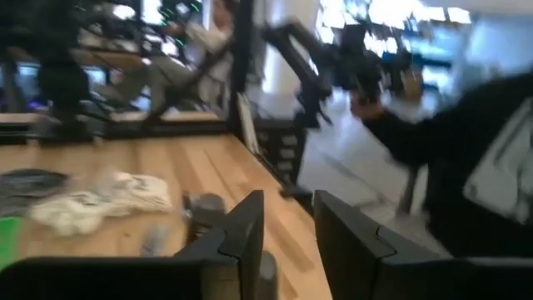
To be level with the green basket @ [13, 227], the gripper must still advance 0.122 meters.
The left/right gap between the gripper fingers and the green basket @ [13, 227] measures 0.258 meters left.
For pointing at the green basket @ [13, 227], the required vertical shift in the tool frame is down.
